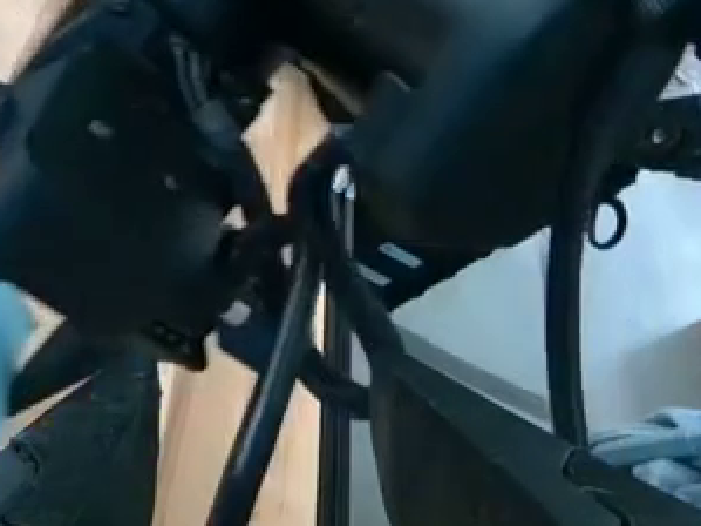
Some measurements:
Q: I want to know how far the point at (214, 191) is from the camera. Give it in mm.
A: The point at (214, 191) sits about 190 millimeters away.
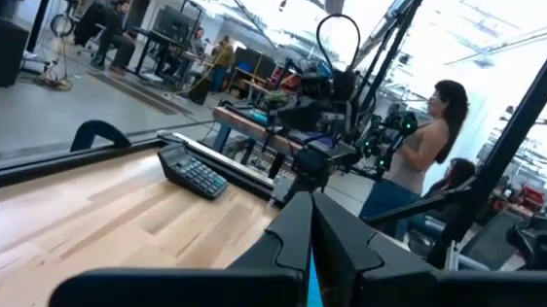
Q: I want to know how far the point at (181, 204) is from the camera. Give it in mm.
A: The point at (181, 204) sits about 565 millimeters away.
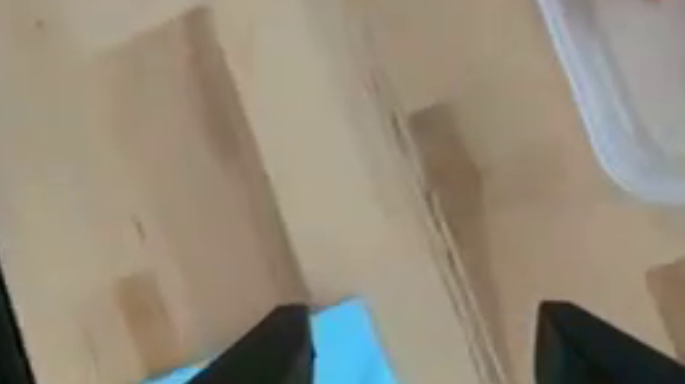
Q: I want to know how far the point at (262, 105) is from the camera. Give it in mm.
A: The point at (262, 105) sits about 256 millimeters away.
